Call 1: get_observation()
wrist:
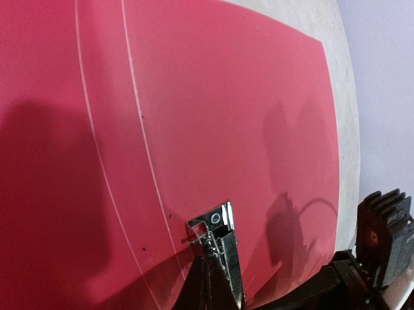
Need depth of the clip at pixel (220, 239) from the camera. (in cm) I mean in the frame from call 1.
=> About 10.5 centimetres
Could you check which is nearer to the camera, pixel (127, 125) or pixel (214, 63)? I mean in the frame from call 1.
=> Pixel (127, 125)
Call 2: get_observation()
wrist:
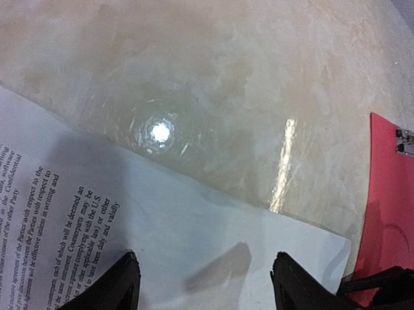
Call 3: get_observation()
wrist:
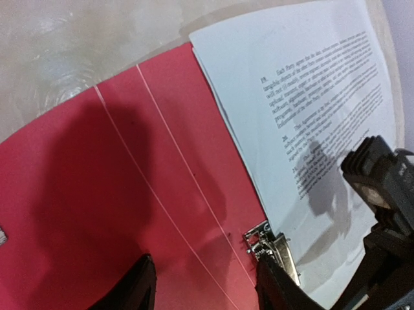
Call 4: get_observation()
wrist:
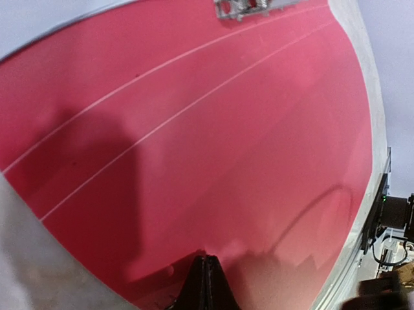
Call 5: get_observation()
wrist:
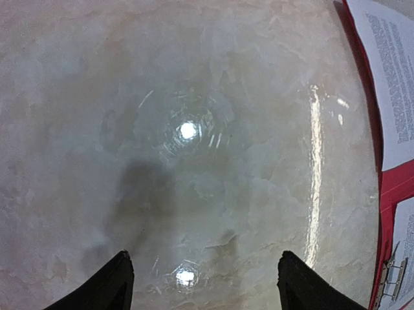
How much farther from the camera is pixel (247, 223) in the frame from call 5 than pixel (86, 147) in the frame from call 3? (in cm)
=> 8.6 centimetres
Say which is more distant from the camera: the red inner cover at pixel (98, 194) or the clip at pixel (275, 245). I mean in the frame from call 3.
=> The clip
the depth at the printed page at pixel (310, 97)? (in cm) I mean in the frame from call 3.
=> About 13.7 centimetres
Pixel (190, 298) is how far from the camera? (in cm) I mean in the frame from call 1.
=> About 6.0 centimetres
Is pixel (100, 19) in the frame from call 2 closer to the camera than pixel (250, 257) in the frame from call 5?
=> Yes
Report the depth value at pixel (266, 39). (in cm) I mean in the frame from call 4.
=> About 11.9 centimetres
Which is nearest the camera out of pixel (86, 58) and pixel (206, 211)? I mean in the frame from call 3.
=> Pixel (86, 58)
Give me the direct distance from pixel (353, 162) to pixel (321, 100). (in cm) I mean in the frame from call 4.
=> About 11.3 centimetres
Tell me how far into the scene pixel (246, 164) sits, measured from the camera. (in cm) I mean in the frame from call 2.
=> About 11.7 centimetres
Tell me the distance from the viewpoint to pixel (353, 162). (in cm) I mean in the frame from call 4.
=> About 22.1 centimetres
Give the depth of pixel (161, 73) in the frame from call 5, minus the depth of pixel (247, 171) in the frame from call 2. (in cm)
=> 4.0 centimetres
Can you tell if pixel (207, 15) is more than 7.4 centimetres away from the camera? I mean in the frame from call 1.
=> Yes
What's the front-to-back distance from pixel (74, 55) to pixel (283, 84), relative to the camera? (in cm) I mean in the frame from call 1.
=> About 9.7 centimetres
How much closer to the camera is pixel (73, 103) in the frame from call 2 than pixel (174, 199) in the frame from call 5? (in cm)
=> 6.9 centimetres
